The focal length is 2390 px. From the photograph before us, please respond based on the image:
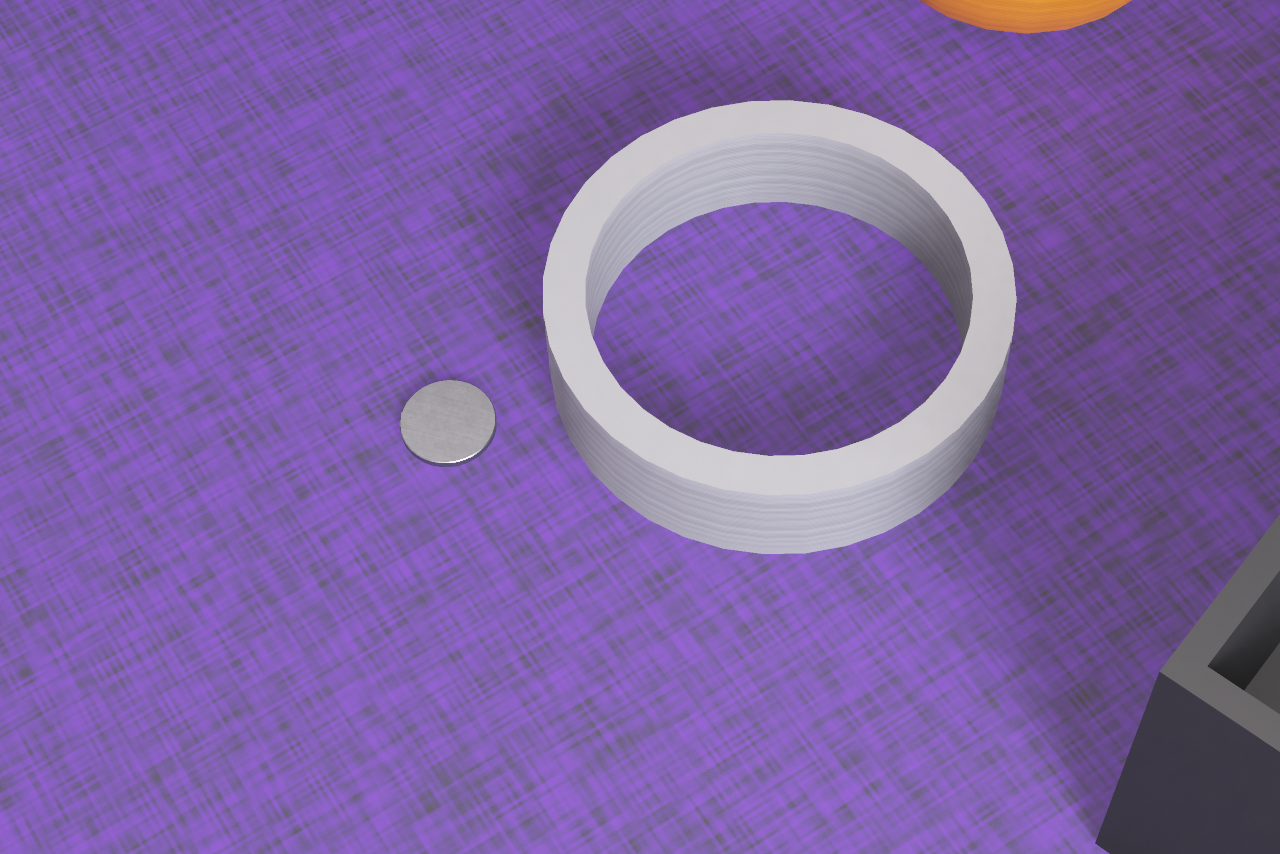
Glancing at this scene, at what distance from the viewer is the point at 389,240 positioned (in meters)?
0.507

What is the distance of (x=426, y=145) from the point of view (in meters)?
0.520

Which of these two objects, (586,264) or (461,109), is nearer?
(586,264)

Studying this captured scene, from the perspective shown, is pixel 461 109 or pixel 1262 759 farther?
pixel 461 109

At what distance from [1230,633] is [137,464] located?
0.223 m

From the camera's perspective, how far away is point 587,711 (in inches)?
17.77

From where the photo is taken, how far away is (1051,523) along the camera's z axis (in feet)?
1.537

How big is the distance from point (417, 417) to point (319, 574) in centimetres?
3.9

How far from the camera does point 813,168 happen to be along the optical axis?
49.7 cm

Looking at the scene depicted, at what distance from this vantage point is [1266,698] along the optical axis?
445mm

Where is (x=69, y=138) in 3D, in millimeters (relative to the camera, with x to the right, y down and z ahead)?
(-125, -63, 524)

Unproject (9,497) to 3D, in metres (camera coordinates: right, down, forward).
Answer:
(-0.126, 0.014, 0.479)

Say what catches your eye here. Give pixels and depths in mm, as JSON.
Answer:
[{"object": "coin", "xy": [448, 423], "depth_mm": 482}]

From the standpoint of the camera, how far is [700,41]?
0.532 m

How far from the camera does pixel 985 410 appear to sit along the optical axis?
46.3 centimetres

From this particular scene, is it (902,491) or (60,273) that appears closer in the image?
(902,491)

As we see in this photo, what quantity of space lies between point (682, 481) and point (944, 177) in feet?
0.284

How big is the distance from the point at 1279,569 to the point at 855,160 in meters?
0.147
